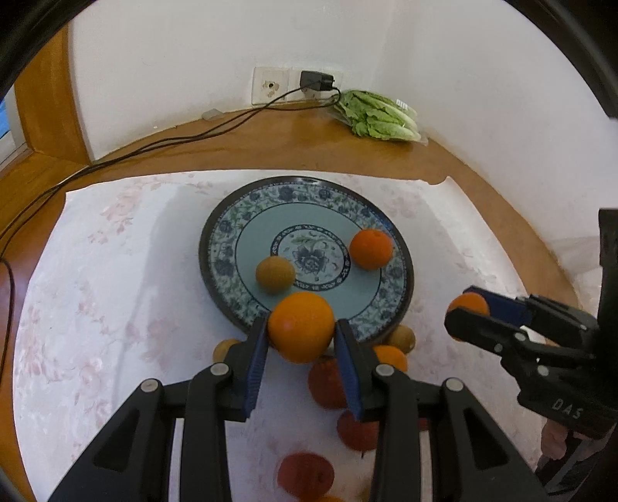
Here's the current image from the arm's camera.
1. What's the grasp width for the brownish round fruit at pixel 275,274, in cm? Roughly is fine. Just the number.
3
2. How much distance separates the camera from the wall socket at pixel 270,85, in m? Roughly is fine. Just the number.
0.39
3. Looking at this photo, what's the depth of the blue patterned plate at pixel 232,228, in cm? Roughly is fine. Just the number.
19
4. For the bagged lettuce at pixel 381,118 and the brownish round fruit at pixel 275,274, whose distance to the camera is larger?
bagged lettuce
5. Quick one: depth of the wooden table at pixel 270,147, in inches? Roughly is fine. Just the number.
12
